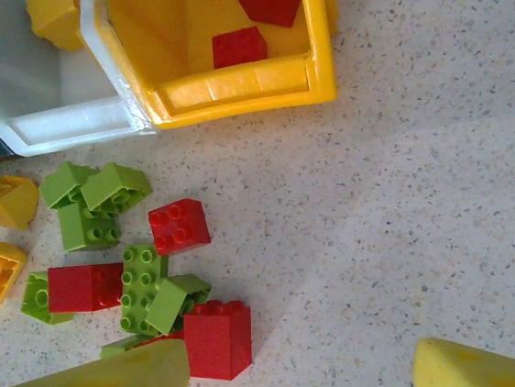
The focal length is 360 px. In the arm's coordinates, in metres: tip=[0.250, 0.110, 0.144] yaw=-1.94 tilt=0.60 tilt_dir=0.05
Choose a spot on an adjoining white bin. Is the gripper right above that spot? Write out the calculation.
Adjoining white bin: pixel (39, 124)
Going straight down, the gripper lands at: (357, 297)
Offset right in the image ~ -0.210 m
Offset up in the image ~ 0.117 m
Image right, in the arm's axes = (cos(yaw), sin(yaw)) = (cos(-1.94), sin(-1.94)) = (-0.361, -0.933)
Image up, in the arm's axes = (-sin(yaw), cos(yaw)) = (0.933, -0.361)
Move = offset right * image right + offset up * image up = -0.210 * (-0.361, -0.933) + 0.117 * (0.933, -0.361) = (0.185, 0.154) m
New position = tip + move = (0.250, 0.110) + (0.185, 0.154) = (0.435, 0.264) m
Distance to move = sqrt(0.185**2 + 0.154**2) = 0.241 m
Lined up (within 0.02 m)? 0.241 >= 0.02, so no
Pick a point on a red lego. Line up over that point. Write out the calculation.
Red lego: pixel (218, 332)
Going straight down, the gripper lands at: (357, 297)
Offset right in the image ~ -0.079 m
Offset up in the image ~ -0.020 m
Image right, in the arm's axes = (cos(yaw), sin(yaw)) = (cos(-1.94), sin(-1.94)) = (-0.361, -0.933)
Image up, in the arm's axes = (-sin(yaw), cos(yaw)) = (0.933, -0.361)
Move = offset right * image right + offset up * image up = -0.079 * (-0.361, -0.933) + (-0.020) * (0.933, -0.361) = (0.010, 0.081) m
New position = tip + move = (0.250, 0.110) + (0.010, 0.081) = (0.260, 0.191) m
Distance to move = sqrt(0.010**2 + 0.081**2) = 0.082 m
Already lined up (within 0.02 m)? 0.082 >= 0.02, so no
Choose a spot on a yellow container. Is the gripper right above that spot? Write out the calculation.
Yellow container: pixel (158, 40)
Going straight down, the gripper lands at: (357, 297)
Offset right in the image ~ -0.121 m
Offset up in the image ~ 0.166 m
Image right, in the arm's axes = (cos(yaw), sin(yaw)) = (cos(-1.94), sin(-1.94)) = (-0.361, -0.933)
Image up, in the arm's axes = (-sin(yaw), cos(yaw)) = (0.933, -0.361)
Move = offset right * image right + offset up * image up = -0.121 * (-0.361, -0.933) + 0.166 * (0.933, -0.361) = (0.199, 0.053) m
New position = tip + move = (0.250, 0.110) + (0.199, 0.053) = (0.449, 0.163) m
Distance to move = sqrt(0.199**2 + 0.053**2) = 0.206 m
Lined up (within 0.02 m)? 0.206 >= 0.02, so no
